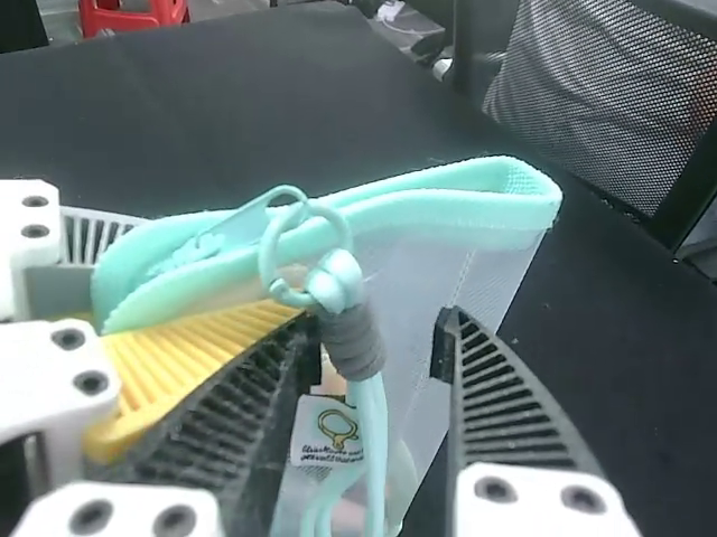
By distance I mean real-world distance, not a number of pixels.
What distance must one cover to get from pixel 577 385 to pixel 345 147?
282 millimetres

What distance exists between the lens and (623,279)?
1.397 feet

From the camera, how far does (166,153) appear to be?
43.5 centimetres

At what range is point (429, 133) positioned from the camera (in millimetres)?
513

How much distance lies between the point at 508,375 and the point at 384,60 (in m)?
0.55

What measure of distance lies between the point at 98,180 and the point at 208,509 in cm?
39.2

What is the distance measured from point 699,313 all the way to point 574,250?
10.8cm

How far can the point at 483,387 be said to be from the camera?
102mm

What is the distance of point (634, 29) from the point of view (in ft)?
1.58

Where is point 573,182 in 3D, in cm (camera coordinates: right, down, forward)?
(21.6, -7.6, 50.0)

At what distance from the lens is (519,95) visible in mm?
619

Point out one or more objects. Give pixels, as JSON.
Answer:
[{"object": "zipper pull cord", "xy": [356, 341]}]

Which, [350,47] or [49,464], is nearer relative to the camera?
[49,464]

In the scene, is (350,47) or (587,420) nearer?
(587,420)

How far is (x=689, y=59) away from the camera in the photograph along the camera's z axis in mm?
458

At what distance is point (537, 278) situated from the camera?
0.41m

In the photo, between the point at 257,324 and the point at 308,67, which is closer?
the point at 257,324

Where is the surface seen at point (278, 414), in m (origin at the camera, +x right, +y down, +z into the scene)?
(-0.014, 0.030, 0.100)
